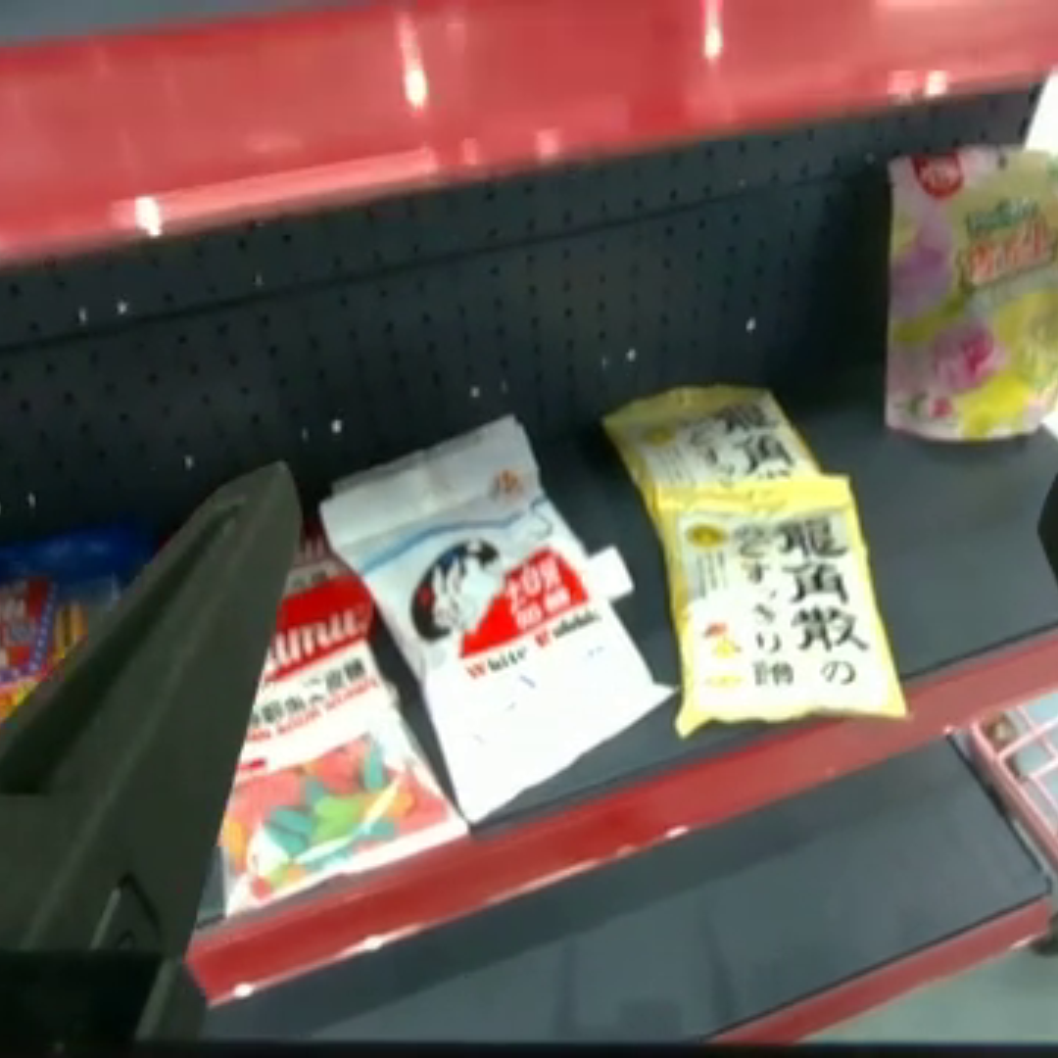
Which direction, left or right from the camera's perspective, does the yellow packet at pixel [786, 648] travel if someone pushes it directly toward the white packet at pixel [445, 527]?

Left.

The yellow packet at pixel [786, 648] would fall on which page of a book spread, left or right, if the image is printed as-is?

Right.

